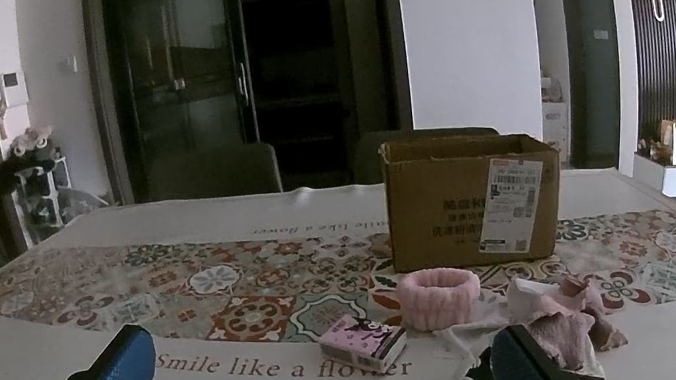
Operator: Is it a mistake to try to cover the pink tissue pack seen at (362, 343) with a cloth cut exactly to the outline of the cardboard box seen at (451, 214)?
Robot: no
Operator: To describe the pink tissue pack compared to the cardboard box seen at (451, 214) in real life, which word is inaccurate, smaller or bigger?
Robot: bigger
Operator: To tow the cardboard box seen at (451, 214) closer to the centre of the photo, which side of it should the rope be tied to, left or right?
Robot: left
